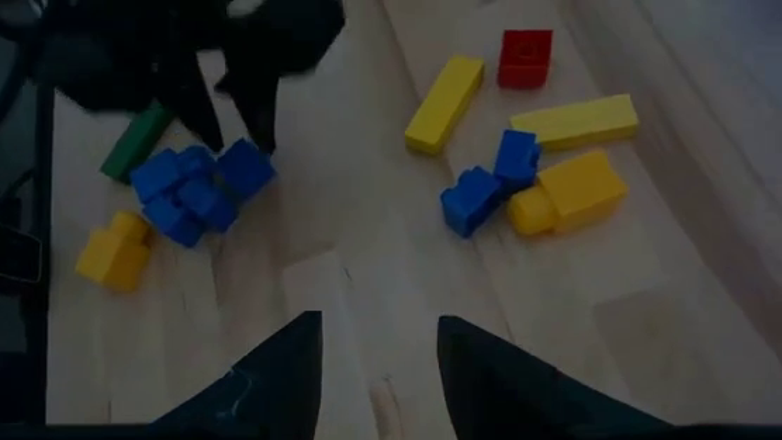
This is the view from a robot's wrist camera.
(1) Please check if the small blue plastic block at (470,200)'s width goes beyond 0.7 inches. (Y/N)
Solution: Y.
